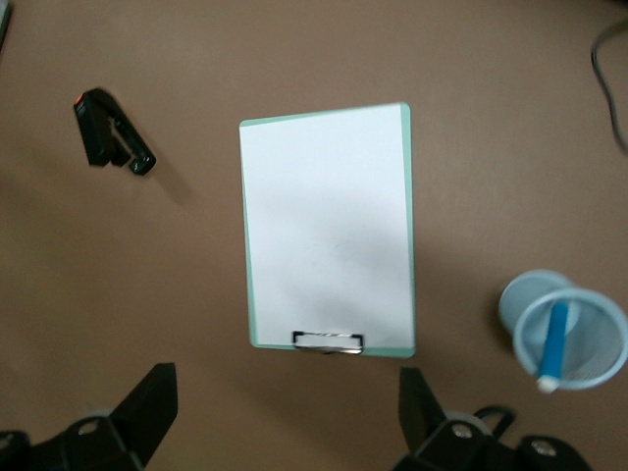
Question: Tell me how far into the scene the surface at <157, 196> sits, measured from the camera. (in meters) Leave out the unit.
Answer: 0.556

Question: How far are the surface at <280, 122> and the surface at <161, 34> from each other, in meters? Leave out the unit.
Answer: 0.222

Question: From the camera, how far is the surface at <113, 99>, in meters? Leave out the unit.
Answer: 0.554

